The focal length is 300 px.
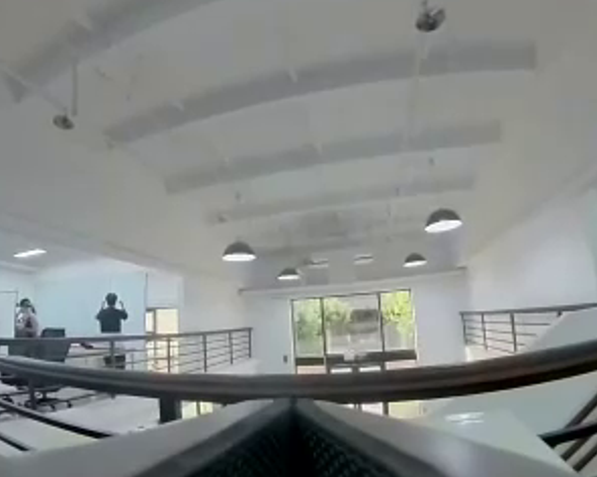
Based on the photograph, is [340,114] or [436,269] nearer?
[340,114]

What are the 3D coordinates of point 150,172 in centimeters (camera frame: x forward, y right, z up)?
(448.0, -231.1, 104.7)

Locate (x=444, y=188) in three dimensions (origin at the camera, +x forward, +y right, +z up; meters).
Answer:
(4.848, 2.464, 0.859)

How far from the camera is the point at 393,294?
595.4 centimetres

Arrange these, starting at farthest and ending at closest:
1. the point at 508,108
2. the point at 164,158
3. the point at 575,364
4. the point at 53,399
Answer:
the point at 164,158 > the point at 508,108 > the point at 53,399 > the point at 575,364

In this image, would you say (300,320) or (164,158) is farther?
(300,320)

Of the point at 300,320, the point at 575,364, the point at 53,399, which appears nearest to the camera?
the point at 575,364

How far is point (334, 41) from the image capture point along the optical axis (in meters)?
2.676

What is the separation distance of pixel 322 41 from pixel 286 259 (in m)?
4.499

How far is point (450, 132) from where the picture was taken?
3.872 meters

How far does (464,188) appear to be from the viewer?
190.05 inches

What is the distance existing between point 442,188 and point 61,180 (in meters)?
5.776

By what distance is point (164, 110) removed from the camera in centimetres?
341.7

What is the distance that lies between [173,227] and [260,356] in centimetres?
314.3

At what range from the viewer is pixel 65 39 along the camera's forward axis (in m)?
2.117

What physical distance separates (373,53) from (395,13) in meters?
0.516

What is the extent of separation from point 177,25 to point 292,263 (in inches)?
191.84

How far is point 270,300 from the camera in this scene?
20.775ft

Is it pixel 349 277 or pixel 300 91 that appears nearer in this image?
pixel 300 91

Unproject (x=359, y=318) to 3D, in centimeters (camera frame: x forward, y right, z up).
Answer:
(597.4, 123.5, -162.0)

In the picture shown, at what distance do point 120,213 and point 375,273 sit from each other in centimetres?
479.5

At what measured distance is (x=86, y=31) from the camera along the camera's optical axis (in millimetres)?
2112

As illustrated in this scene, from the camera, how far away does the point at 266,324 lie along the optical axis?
6.191 meters
